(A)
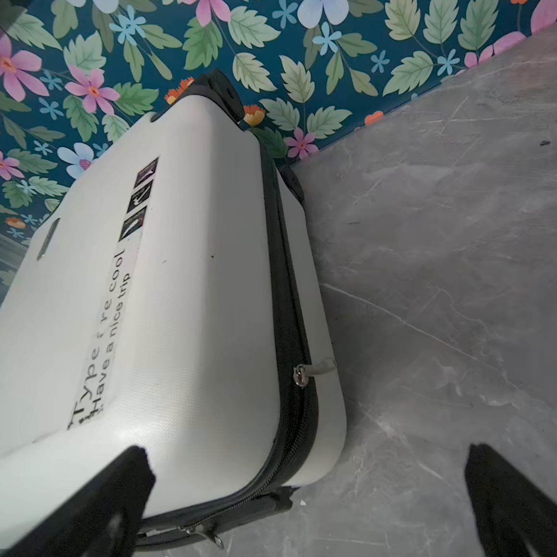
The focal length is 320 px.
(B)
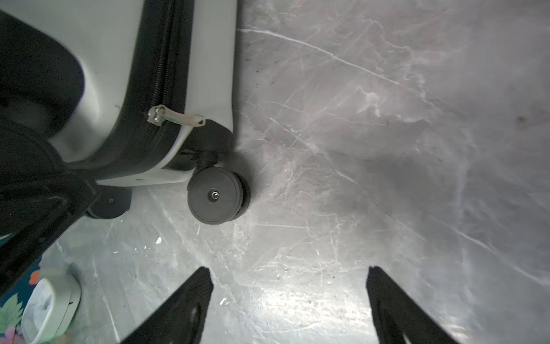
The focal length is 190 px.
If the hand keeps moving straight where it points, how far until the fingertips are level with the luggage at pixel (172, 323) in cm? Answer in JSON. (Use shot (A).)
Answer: {"result_cm": 8.8}
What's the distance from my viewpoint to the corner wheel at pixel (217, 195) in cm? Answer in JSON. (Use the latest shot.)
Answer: {"result_cm": 19.3}
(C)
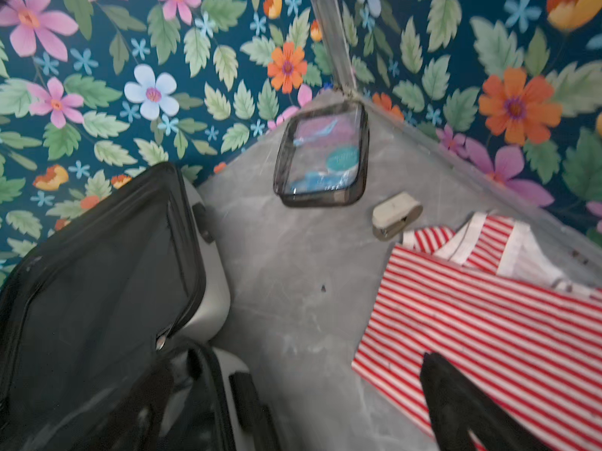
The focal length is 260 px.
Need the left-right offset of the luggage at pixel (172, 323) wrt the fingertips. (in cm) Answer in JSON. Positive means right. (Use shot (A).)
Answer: {"right_cm": -7.2}
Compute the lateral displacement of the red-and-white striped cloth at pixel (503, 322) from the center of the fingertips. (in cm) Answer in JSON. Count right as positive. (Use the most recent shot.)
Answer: {"right_cm": 20.4}
